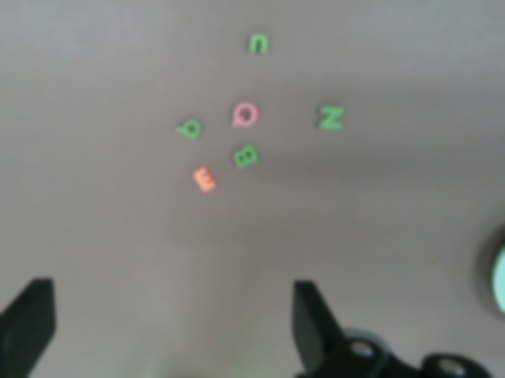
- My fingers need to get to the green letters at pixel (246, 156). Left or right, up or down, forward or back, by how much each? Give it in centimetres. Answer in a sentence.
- 7.8 centimetres to the right, 1.7 centimetres up and 42.5 centimetres forward to get there.
